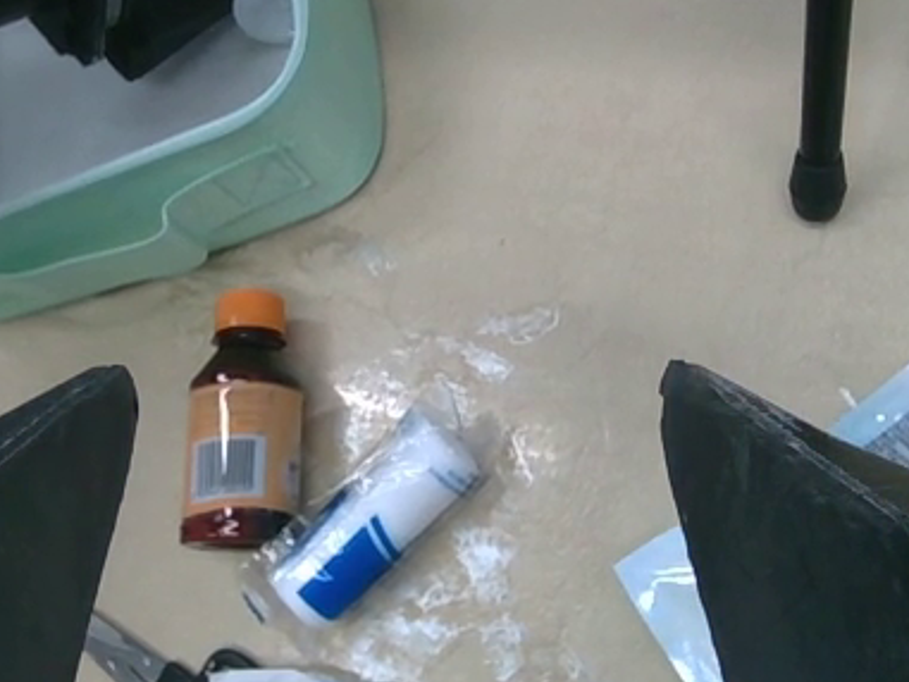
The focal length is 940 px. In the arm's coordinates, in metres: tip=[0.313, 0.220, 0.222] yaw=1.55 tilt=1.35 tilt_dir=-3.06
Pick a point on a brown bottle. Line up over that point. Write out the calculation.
Brown bottle: pixel (246, 397)
Where the gripper would land: (630, 562)
Offset right in the picture ~ -0.128 m
Offset up in the picture ~ 0.062 m
Picture right, in the arm's axes = (cos(yaw), sin(yaw)) = (cos(1.55), sin(1.55)) = (0.021, 1.000)
Picture up, in the arm's axes = (-sin(yaw), cos(yaw)) = (-1.000, 0.021)
Move = offset right * picture right + offset up * picture up = -0.128 * (0.021, 1.000) + 0.062 * (-1.000, 0.021) = (-0.065, -0.127) m
Target = tip + move = (0.313, 0.220) + (-0.065, -0.127) = (0.248, 0.093) m
Length of the move = sqrt((-0.065)**2 + (-0.127)**2) = 0.143 m
Lined up before the move (within 0.02 m)? 0.143 >= 0.02, so no
